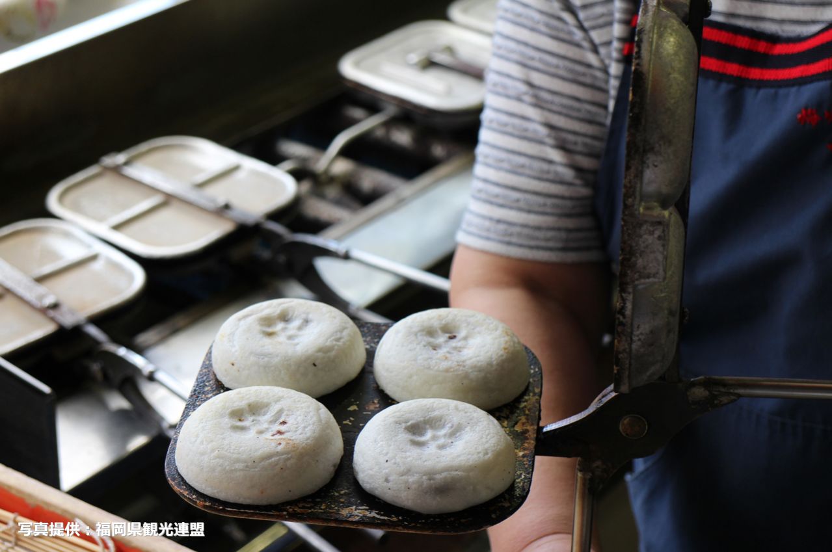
Question: So how long's the round white mochi at pixel (259, 446)?
[A] 0.034 metres
[B] 0.074 metres
Answer: B

Question: Report the depth value at the metal griddle at pixel (345, 484).
[A] 0.313 metres
[B] 0.164 metres
[C] 0.595 metres
[D] 0.086 metres
Answer: C

Question: In this image, is the metal rod at pixel (400, 270) narrower than 0.02 metres?
[A] No
[B] Yes
Answer: B

Question: Which of the two, the round white mochi at pixel (259, 446) or the metal rod at pixel (400, 270), is further from the camera?
[A] the metal rod
[B] the round white mochi
Answer: A

Question: Let me know the length of the metal griddle at pixel (345, 484).
[A] 0.104 metres
[B] 0.165 metres
Answer: B

